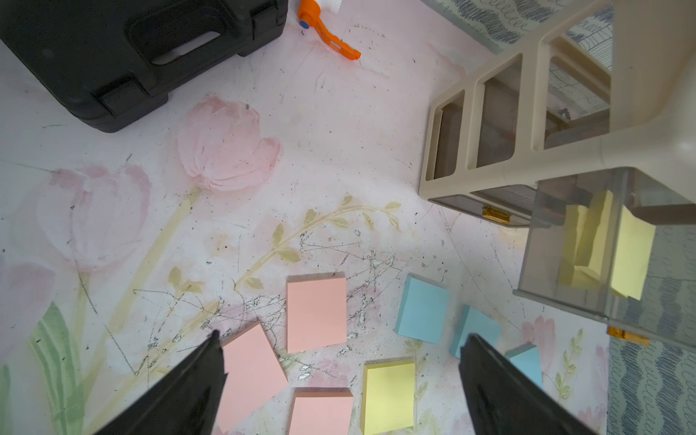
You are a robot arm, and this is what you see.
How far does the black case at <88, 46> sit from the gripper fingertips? 28.5 cm
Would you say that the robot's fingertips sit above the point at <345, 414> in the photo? Yes
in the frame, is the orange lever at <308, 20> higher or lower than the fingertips Higher
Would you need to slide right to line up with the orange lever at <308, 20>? No
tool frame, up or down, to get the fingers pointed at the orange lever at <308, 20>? Up
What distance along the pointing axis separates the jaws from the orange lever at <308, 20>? 32.4 cm
